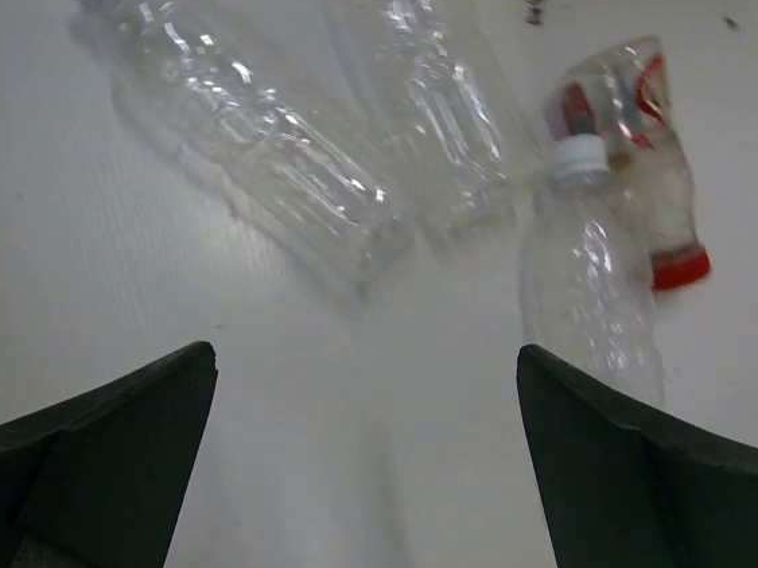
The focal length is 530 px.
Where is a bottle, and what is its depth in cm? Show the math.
Pixel: (584, 264)
Edge pixels: (522, 282), (650, 266)
Span in pixels = sqrt((650 - 522)^2 + (282 - 266)^2) = 129 px
Physical span: about 7.7 cm
Distance = focal length * physical span / span in pixels = 530 * 7.7 / 129 = 31.6 cm
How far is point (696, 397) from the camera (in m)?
0.35
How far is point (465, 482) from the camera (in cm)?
30.3
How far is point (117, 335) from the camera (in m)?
0.26
